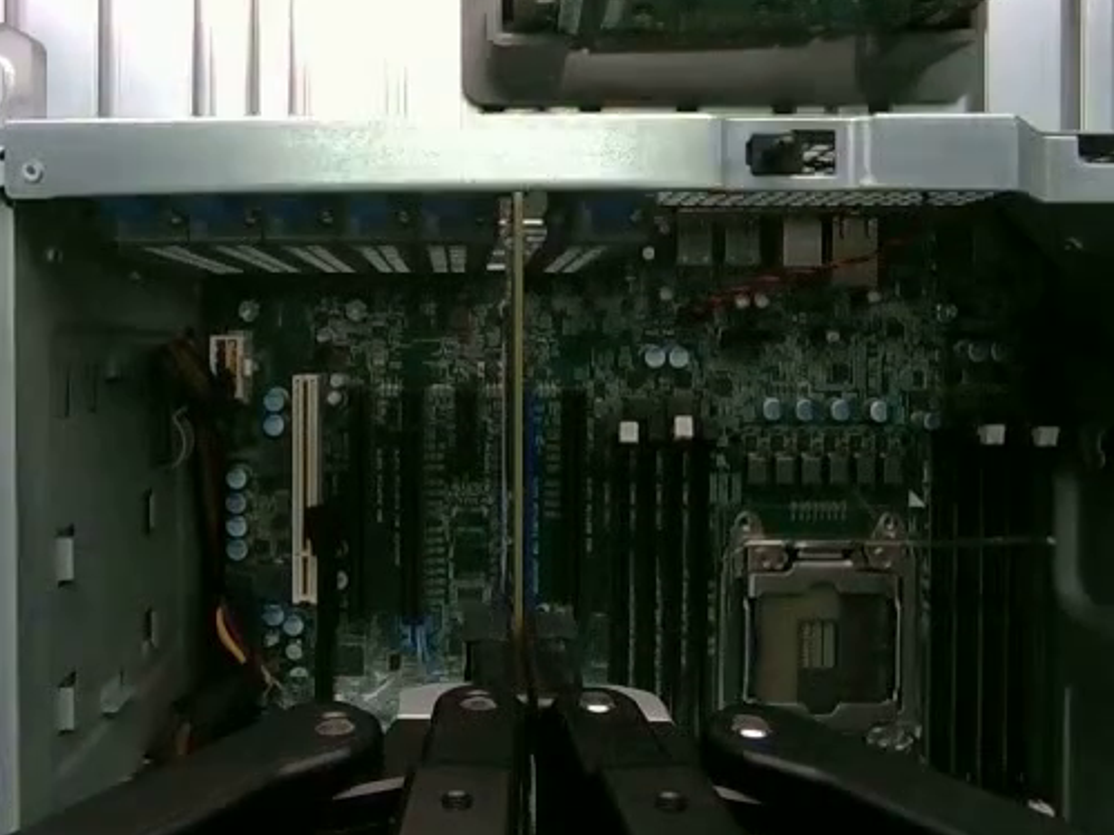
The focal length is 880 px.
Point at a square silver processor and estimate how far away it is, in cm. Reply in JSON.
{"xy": [827, 617], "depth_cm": 33.6}
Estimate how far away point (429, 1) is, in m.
0.357
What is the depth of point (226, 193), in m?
0.192
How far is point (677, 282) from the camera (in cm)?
33.8
